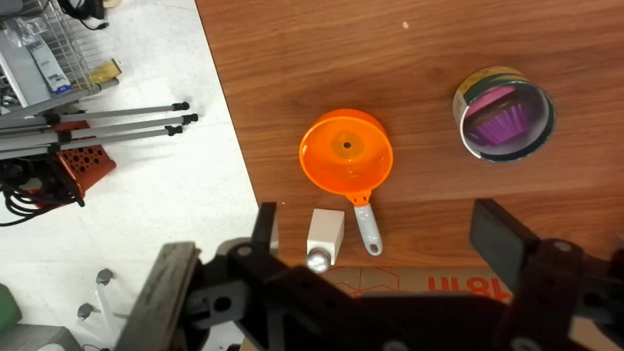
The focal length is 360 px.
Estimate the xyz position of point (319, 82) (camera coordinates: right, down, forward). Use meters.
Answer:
(0.008, -0.092, 0.352)

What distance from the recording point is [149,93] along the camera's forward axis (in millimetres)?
1243

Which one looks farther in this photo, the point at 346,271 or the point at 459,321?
the point at 346,271

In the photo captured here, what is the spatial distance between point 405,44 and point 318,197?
186 mm

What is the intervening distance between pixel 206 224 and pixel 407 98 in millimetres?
1272

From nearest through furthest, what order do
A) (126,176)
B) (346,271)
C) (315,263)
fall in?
(315,263) < (346,271) < (126,176)

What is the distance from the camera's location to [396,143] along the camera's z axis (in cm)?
36.3

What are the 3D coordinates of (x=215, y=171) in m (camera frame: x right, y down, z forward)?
(-0.359, -0.013, 1.336)

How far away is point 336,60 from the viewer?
1.114ft

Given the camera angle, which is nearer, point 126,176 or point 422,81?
point 422,81

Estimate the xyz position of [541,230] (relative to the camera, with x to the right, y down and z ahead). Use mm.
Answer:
(236, 56, 366)

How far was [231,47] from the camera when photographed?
0.355 metres

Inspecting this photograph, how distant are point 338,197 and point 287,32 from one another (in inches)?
7.16

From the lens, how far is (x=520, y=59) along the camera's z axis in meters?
0.303

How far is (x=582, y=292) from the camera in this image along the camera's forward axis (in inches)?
4.31

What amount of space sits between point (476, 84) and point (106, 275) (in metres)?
1.884

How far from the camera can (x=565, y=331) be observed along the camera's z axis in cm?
7.3

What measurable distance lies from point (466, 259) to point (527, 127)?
0.594 feet

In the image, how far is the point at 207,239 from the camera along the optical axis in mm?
1508

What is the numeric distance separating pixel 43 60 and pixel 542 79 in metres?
1.346

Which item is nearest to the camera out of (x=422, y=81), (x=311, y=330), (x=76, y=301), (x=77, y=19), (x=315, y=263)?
(x=311, y=330)

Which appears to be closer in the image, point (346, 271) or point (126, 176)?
point (346, 271)

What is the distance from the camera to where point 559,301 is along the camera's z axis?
0.278ft
